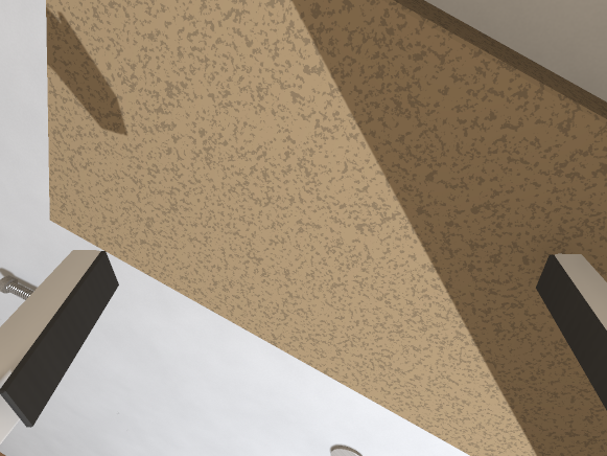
If the gripper were to line up with the bolt, would it shift left or right?
(1) right
(2) left
-> (2)
Is the separation between the box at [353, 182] and the tool tip below 40mm?
(1) Yes
(2) No
-> (1)
Which side would I find the point at [142, 276] on relative to my fingers, left or right?
(1) right
(2) left
-> (2)
How far forward along the gripper's pointing direction does the bolt sit relative to the gripper's fingertips?
(1) 95mm
(2) 55mm
-> (1)
I need the distance from the fingertips to the point at [340, 74].
(1) 45mm
(2) 70mm
-> (1)
Is the point at [130, 87] beyond where the jaws end up after a 60mm advance along their pointing direction?
(1) Yes
(2) No
-> (2)
50mm forward along the gripper axis — would that still leave it short of the point at [142, 276]?
(1) Yes
(2) No
-> (1)
